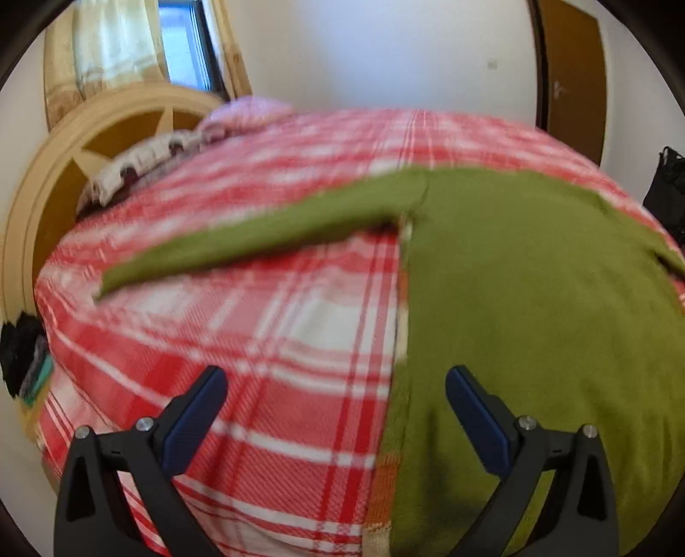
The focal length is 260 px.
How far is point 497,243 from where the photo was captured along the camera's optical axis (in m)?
0.191

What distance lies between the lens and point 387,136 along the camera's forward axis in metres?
0.539

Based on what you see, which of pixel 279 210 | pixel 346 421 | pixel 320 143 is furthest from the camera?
pixel 320 143

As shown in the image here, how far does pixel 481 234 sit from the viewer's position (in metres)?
0.201

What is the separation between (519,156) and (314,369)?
22.96 inches

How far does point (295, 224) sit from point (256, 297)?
0.083 meters

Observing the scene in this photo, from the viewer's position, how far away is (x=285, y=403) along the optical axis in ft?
0.419

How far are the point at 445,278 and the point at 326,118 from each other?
1.045 m

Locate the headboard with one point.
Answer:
[52, 180]

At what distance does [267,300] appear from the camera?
0.601 feet

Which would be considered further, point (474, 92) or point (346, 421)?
point (474, 92)

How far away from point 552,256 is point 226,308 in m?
0.278

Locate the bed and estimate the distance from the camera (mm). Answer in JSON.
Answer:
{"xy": [266, 326], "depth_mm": 164}

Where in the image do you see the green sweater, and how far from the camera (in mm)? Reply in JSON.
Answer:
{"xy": [535, 300], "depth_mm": 146}

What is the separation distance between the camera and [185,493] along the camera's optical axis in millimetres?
85

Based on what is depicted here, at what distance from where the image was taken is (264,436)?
0.115 m

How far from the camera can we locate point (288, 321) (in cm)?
16.7

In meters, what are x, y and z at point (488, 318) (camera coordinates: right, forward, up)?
(0.097, 0.145, -0.017)

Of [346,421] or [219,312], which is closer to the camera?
[346,421]

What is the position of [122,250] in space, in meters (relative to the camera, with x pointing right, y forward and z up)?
(-0.346, 0.320, 0.067)
